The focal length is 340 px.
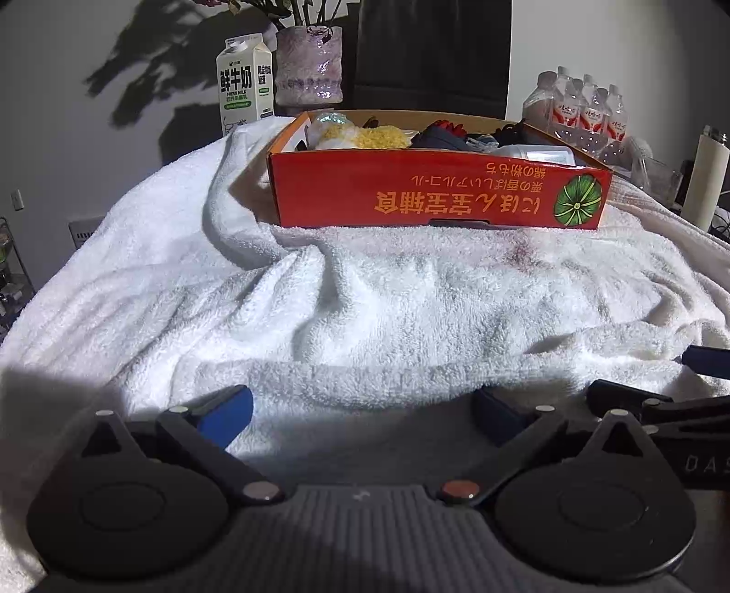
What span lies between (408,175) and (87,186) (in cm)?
101.3

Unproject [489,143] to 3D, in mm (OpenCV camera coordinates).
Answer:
(152, -188, 370)

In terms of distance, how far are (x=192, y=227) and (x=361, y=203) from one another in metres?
0.163

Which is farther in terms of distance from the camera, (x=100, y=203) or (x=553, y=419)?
(x=100, y=203)

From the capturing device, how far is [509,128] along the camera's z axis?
1.386 ft

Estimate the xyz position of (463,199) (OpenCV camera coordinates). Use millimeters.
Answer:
(83, -83, 276)

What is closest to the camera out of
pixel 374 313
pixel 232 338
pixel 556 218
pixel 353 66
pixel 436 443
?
pixel 436 443

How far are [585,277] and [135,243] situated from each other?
36.9cm

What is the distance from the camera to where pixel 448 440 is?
13.1 cm

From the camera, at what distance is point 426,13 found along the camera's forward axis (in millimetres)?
403

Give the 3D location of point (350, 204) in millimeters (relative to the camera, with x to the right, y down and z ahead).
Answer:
(-12, -77, 279)

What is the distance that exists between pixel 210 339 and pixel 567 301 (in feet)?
0.686

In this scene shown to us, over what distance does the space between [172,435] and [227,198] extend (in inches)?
10.51

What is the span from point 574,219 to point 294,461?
31.9 centimetres

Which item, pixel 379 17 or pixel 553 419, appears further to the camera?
pixel 379 17

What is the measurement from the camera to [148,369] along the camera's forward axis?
0.135m

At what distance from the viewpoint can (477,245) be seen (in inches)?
10.72

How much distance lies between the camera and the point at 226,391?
0.126 m

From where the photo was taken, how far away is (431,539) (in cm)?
4.5

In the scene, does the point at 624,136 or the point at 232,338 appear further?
the point at 624,136

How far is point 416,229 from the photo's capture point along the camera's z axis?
0.294 m

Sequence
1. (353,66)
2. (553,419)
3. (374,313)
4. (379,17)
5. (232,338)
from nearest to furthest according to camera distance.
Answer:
(553,419), (232,338), (374,313), (379,17), (353,66)

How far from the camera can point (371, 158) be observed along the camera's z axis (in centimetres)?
25.1
